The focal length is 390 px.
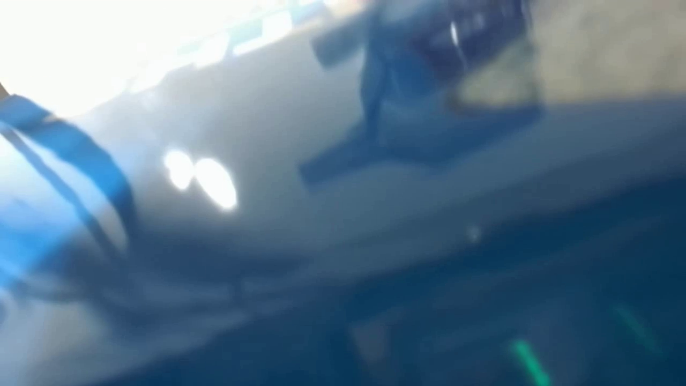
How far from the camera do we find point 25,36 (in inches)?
8.09

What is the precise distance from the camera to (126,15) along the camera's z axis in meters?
0.207

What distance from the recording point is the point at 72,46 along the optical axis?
0.212 meters

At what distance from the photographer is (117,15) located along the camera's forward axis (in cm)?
20.7

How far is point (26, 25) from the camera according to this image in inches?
7.98

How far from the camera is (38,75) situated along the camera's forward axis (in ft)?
0.711

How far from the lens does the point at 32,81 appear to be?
0.217m

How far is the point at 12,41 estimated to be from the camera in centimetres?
20.6

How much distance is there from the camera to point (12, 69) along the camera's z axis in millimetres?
213
